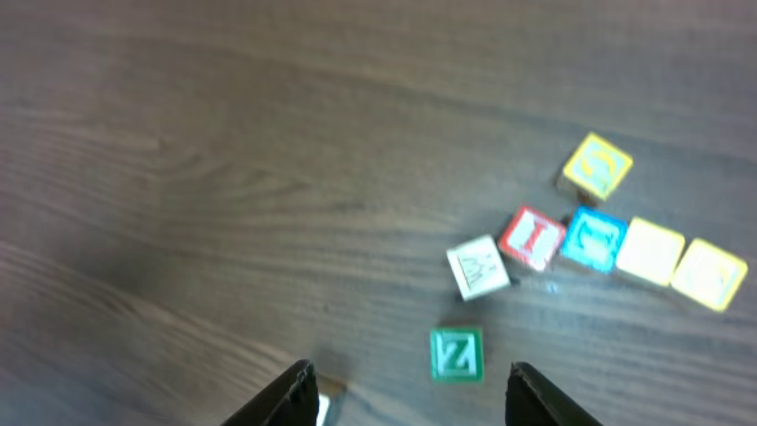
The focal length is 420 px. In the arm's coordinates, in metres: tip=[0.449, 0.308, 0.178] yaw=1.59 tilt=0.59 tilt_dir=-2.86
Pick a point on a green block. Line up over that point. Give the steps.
Green block: pixel (455, 341)
Going straight down, the gripper lands at: (455, 326)
Offset right in the image ≈ 0.000 m
Offset up in the image ≈ -0.008 m
Image right, in the arm's axes = (cos(yaw), sin(yaw)) = (cos(1.59), sin(1.59)) = (-0.019, 1.000)
Image up, in the arm's axes = (-sin(yaw), cos(yaw)) = (-1.000, -0.019)
Move = offset right × image right + offset up × image up = 0.000 × (-0.019, 1.000) + (-0.008) × (-1.000, -0.019) = (0.008, 0.000) m
New position = tip + move = (0.449, 0.308) + (0.008, 0.000) = (0.457, 0.308) m
Length of the move = √(0.008² + 0.000²) = 0.008 m
Already lined up (within 0.02 m)? 0.008 < 0.02, so yes
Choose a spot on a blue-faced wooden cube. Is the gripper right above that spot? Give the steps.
Blue-faced wooden cube: pixel (596, 234)
Going straight down, the gripper lands at: (455, 326)
Offset right in the image ≈ 0.080 m
Offset up in the image ≈ 0.053 m
Image right, in the arm's axes = (cos(yaw), sin(yaw)) = (cos(1.59), sin(1.59)) = (-0.019, 1.000)
Image up, in the arm's axes = (-sin(yaw), cos(yaw)) = (-1.000, -0.019)
Move = offset right × image right + offset up × image up = 0.080 × (-0.019, 1.000) + 0.053 × (-1.000, -0.019) = (-0.055, 0.079) m
New position = tip + move = (0.449, 0.308) + (-0.055, 0.079) = (0.394, 0.387) m
Length of the move = √((-0.055)² + 0.079²) = 0.096 m
Lined up (within 0.02 m)? 0.096 ≥ 0.02, so no
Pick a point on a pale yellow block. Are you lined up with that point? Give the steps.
Pale yellow block: pixel (711, 273)
Going straight down, the gripper lands at: (455, 326)
Offset right in the image ≈ 0.137 m
Offset up in the image ≈ 0.030 m
Image right, in the arm's axes = (cos(yaw), sin(yaw)) = (cos(1.59), sin(1.59)) = (-0.019, 1.000)
Image up, in the arm's axes = (-sin(yaw), cos(yaw)) = (-1.000, -0.019)
Move = offset right × image right + offset up × image up = 0.137 × (-0.019, 1.000) + 0.030 × (-1.000, -0.019) = (-0.033, 0.136) m
New position = tip + move = (0.449, 0.308) + (-0.033, 0.136) = (0.416, 0.444) m
Length of the move = √((-0.033)² + 0.136²) = 0.140 m
Lined up (within 0.02 m)? 0.140 ≥ 0.02, so no
